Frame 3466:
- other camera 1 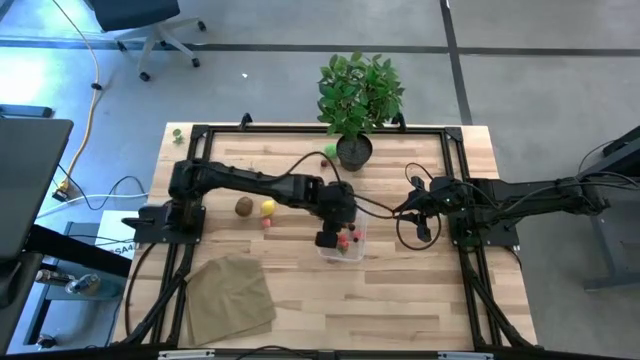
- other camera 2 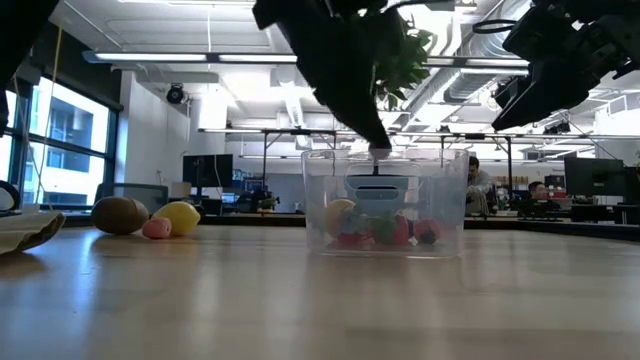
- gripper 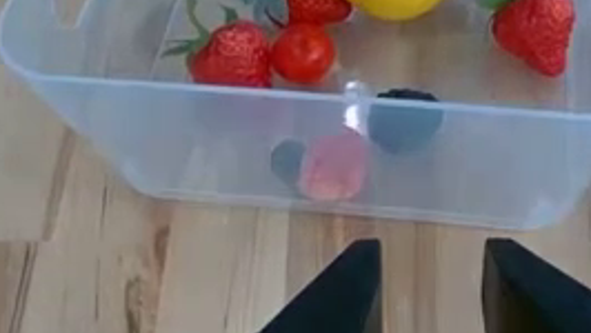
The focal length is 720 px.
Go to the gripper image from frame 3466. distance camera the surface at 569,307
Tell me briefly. Its depth is about 7.8 cm.
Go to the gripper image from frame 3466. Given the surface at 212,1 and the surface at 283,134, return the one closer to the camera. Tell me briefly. The surface at 283,134.
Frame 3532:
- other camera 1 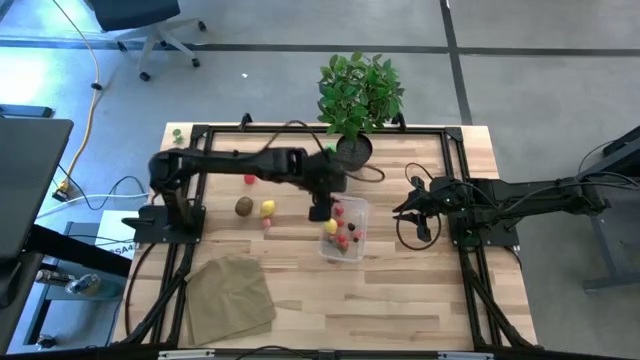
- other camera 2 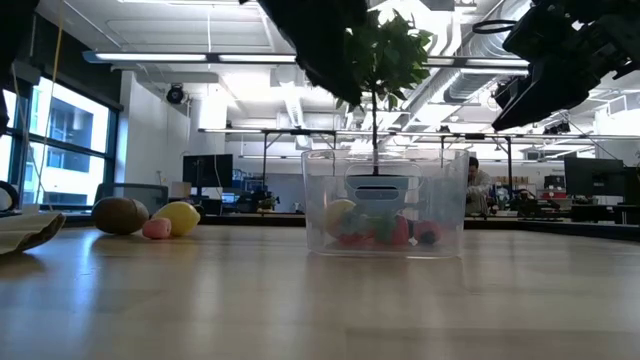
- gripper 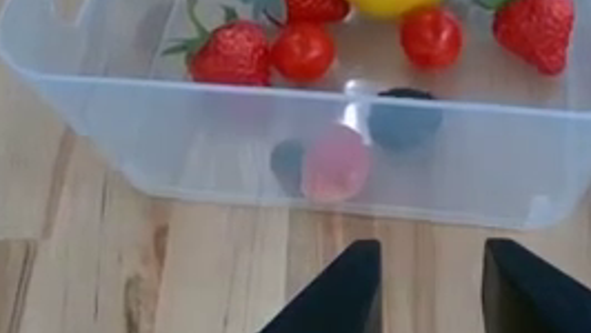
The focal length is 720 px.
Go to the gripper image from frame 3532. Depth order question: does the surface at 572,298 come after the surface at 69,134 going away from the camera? no
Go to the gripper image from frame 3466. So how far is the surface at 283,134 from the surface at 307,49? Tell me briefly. It's about 7.3 cm.
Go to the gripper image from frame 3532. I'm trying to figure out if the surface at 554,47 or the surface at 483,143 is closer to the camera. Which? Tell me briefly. The surface at 483,143, I think.
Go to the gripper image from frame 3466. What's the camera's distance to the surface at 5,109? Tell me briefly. About 31.3 cm from the camera.
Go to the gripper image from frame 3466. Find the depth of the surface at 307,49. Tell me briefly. About 28.7 cm.
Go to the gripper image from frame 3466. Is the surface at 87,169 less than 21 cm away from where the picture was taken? no
